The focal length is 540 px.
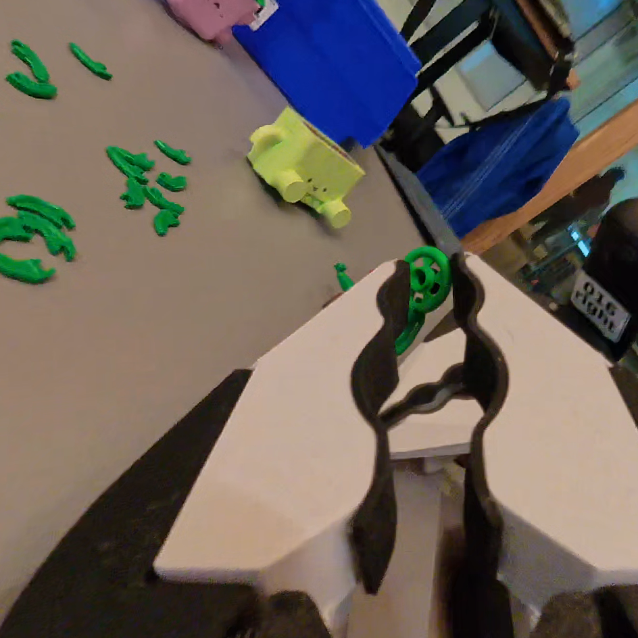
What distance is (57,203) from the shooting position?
21.5cm

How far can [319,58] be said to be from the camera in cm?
47.5

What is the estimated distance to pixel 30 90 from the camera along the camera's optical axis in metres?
0.24

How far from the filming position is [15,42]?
249 mm

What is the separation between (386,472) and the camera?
77 millimetres

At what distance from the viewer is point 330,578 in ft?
0.23

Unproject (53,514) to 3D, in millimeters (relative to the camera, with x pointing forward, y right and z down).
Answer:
(150, -60, 47)

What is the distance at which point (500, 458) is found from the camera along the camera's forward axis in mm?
74

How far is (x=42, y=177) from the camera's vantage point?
21.8 centimetres

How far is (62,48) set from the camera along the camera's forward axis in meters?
0.28
